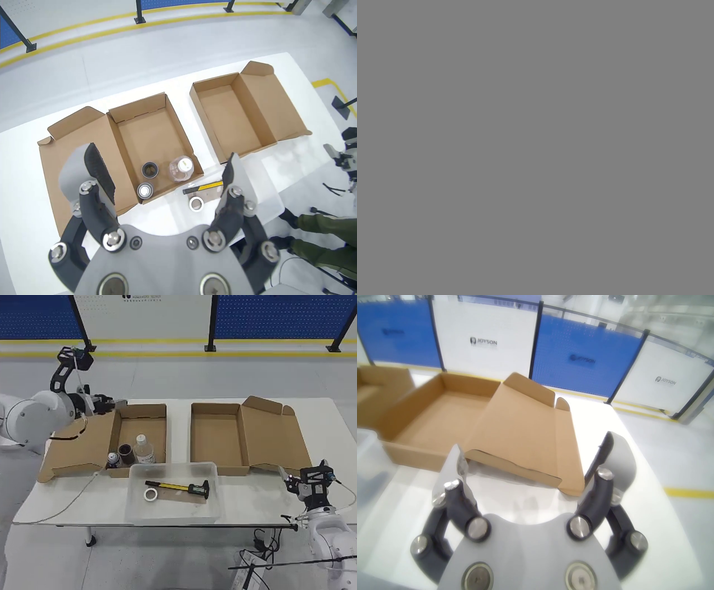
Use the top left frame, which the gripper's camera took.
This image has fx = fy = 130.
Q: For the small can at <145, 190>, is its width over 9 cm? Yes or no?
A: no
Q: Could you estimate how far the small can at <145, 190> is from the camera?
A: The depth is 35.6 cm.
